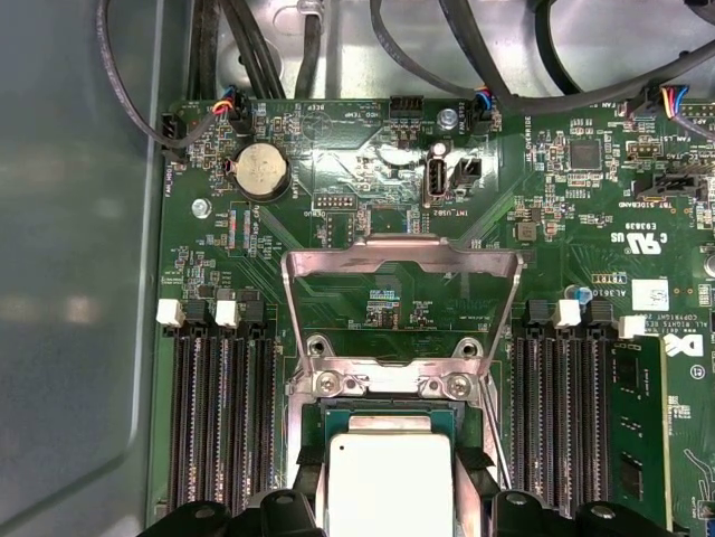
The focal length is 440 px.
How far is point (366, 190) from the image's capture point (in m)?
0.169

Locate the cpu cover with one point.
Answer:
[402,253]

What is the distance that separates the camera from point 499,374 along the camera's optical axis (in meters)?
0.160

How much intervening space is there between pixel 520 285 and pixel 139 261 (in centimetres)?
14.1

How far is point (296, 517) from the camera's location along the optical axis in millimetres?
92

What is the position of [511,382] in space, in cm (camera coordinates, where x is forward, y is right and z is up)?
(15.9, 5.5, -3.9)

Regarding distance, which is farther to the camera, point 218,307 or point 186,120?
point 186,120

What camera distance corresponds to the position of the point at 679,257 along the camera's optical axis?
16.1 centimetres

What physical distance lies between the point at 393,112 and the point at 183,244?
0.095 metres

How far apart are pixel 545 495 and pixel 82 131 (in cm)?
19.2

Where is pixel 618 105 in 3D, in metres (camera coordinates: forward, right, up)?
(0.167, 0.100, 0.065)

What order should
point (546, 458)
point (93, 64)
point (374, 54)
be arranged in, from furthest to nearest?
1. point (374, 54)
2. point (546, 458)
3. point (93, 64)

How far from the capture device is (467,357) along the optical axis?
0.158m

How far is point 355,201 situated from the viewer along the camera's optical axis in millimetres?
169

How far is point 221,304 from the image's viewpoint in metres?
0.149

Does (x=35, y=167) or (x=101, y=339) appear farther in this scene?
(x=101, y=339)

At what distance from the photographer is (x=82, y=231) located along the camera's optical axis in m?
0.130
